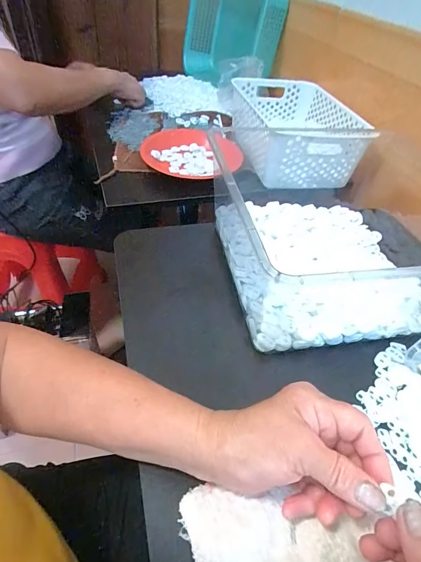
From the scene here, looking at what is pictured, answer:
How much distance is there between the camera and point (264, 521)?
24.6 centimetres

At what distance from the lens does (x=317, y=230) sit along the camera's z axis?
0.51 meters

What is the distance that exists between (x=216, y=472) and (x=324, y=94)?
81.7cm

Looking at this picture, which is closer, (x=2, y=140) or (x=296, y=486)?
(x=296, y=486)

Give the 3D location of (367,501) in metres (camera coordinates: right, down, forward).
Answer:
(0.099, 0.140, 0.207)

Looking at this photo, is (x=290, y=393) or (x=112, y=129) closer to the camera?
(x=290, y=393)

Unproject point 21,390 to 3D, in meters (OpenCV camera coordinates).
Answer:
(-0.160, 0.093, 0.277)

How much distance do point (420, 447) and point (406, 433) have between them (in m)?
0.01

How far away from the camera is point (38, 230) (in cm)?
84.7

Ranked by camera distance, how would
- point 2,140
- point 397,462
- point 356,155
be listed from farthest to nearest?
point 2,140 → point 356,155 → point 397,462

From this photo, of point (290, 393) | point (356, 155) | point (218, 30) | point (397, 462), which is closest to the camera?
point (290, 393)

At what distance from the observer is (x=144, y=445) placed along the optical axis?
9.71 inches

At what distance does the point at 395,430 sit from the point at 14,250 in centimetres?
92.7

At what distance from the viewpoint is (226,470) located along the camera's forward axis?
0.729 ft

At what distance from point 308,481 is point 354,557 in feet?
0.18

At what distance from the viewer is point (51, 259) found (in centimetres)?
92.2

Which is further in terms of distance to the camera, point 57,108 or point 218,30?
point 218,30

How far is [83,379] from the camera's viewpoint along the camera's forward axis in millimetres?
274

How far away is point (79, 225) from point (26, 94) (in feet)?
1.14

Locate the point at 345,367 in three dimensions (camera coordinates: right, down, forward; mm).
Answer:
(152, 97, 369)

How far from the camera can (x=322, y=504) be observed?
0.23 meters

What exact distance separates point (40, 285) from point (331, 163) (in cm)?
87.0

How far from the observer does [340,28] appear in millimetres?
732
